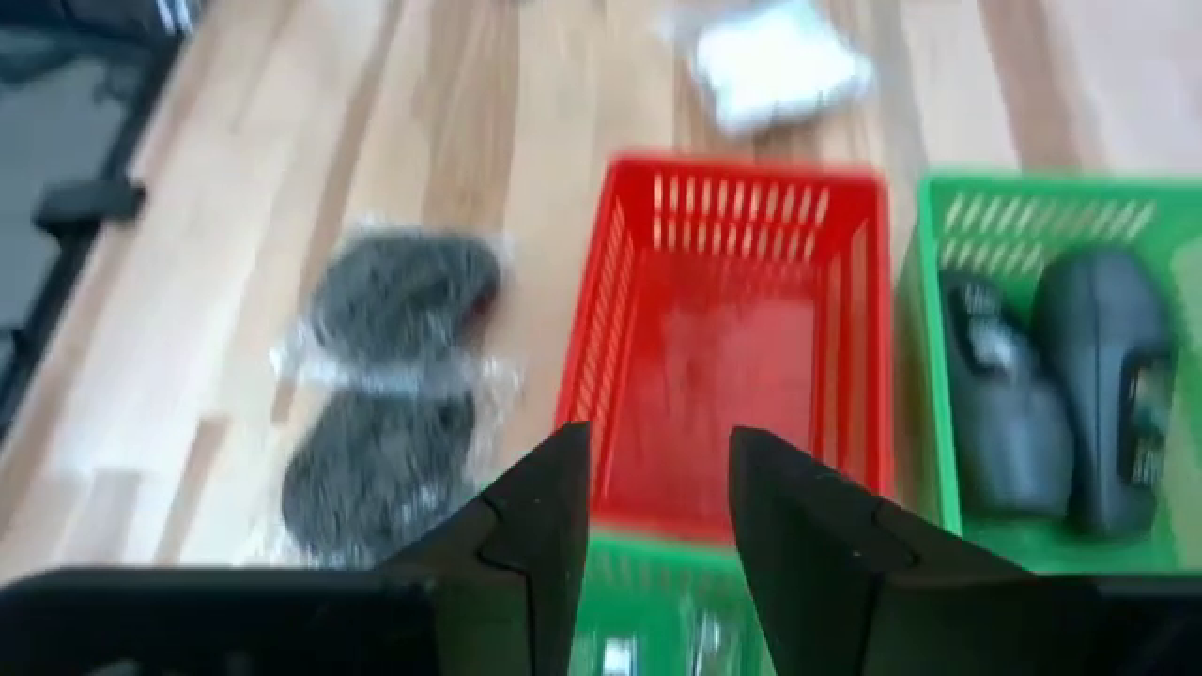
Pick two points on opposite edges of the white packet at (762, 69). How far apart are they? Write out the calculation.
Real span ~ 8.2 cm
Edge pixels: (707, 91), (846, 38)
Apparent span = sqrt((846 - 707)**2 + (91 - 38)**2) = 149 px
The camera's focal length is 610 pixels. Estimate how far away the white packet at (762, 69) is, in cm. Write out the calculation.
Distance from the camera = focal length * real span / apparent span = 610 * 8.2 / 149 = 33.6 cm
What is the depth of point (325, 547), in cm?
24.7
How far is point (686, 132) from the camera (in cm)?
33.4
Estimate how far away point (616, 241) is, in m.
0.265
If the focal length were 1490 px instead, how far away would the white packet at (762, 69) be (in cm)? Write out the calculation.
Distance from the camera = focal length * real span / apparent span = 1490 * 8.2 / 149 = 82.0 cm
